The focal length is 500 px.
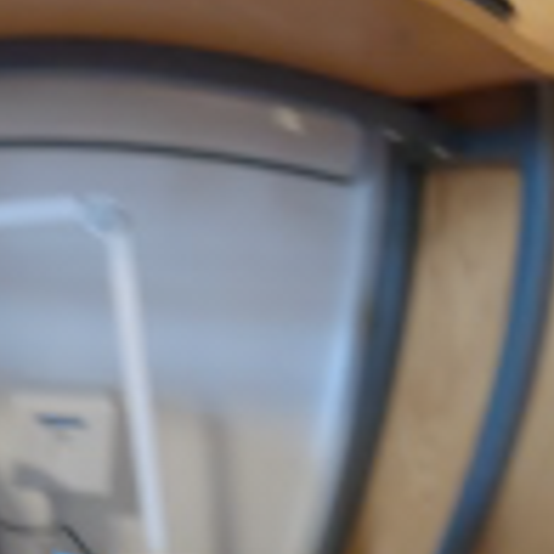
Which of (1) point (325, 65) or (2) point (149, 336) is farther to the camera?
(2) point (149, 336)

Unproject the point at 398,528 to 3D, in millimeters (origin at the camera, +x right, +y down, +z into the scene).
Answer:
(133, 234, 436)

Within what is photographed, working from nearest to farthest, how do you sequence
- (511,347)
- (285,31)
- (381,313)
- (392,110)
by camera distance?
(285,31)
(511,347)
(392,110)
(381,313)

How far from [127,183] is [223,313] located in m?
0.15

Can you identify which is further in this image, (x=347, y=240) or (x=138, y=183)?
(x=347, y=240)

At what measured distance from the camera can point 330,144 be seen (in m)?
0.49

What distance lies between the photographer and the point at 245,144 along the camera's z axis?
0.46 m

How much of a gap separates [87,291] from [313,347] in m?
0.23

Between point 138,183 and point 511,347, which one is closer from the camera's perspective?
point 511,347

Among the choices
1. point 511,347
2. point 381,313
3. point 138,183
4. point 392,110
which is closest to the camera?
point 511,347

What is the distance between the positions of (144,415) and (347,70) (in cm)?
27.5

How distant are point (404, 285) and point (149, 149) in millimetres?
274

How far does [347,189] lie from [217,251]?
0.501 ft

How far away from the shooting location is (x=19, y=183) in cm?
39.2

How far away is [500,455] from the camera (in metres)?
0.31

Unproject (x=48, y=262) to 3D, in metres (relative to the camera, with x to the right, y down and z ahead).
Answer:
(-0.197, -0.019, 0.404)

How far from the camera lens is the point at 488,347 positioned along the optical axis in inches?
14.80

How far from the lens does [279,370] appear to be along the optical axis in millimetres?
495

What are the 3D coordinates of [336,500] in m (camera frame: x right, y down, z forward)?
(0.073, 0.234, 0.497)

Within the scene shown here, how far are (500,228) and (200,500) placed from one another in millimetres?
398

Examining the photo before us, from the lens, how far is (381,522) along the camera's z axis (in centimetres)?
46.2

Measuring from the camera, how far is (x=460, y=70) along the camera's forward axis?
275 millimetres

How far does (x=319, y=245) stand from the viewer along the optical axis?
49.7 centimetres
